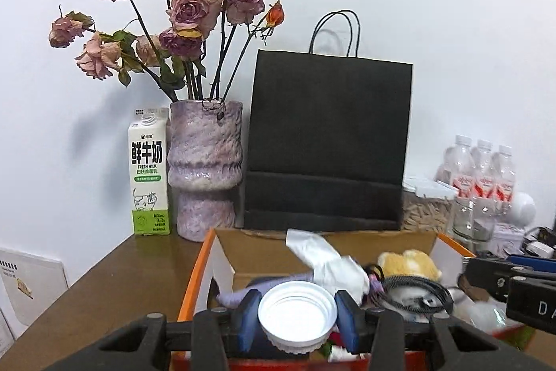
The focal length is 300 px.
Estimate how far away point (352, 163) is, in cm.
46.9
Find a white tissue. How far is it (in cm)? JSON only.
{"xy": [335, 272], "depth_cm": 22.3}
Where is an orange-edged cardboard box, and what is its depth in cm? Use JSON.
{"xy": [234, 256], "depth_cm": 39.0}
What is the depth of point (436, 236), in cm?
42.5
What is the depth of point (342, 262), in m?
0.23
